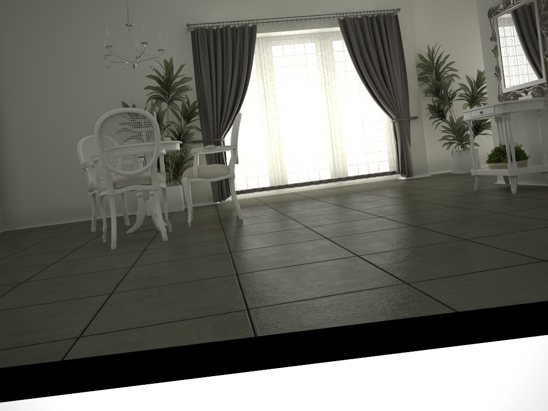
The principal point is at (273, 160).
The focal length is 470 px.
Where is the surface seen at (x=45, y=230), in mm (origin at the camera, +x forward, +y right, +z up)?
(5976, -2887, -880)

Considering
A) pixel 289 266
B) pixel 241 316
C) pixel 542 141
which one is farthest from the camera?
pixel 542 141

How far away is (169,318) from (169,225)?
8.49 feet

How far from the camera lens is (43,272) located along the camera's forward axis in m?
2.97

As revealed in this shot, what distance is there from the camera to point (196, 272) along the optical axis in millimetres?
2438

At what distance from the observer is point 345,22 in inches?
284

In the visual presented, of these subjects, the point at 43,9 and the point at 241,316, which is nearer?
the point at 241,316

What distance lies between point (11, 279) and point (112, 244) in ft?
2.72

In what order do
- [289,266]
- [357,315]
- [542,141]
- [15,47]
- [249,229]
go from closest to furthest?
[357,315]
[289,266]
[249,229]
[542,141]
[15,47]

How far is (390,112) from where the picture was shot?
719 cm

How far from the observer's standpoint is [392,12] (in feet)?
24.6

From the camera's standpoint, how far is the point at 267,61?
7182mm

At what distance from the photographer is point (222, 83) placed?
7.02 m

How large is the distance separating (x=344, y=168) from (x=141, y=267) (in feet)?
16.1

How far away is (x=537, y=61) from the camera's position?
427 cm

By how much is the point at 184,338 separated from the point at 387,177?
260 inches

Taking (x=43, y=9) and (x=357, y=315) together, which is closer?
(x=357, y=315)

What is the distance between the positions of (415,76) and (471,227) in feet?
17.1

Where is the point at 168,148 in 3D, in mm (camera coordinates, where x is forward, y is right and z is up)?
(4424, -990, 115)

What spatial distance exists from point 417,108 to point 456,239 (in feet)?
17.7

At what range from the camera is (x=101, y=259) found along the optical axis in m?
3.19

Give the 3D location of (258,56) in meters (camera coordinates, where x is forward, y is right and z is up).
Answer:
(7.17, -0.23, 1.58)

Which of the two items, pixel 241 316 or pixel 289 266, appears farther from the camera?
pixel 289 266
